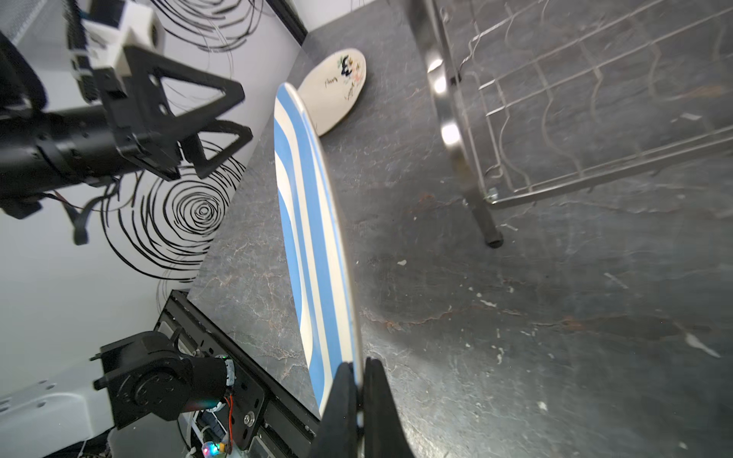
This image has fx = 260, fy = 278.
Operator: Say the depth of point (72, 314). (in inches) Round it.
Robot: 19
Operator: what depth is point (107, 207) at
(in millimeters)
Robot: 496
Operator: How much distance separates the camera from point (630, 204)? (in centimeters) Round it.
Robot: 21
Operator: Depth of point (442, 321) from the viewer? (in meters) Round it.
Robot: 0.26
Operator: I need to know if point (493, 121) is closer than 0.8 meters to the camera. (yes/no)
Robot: yes
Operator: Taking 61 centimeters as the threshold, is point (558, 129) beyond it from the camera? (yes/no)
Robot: no
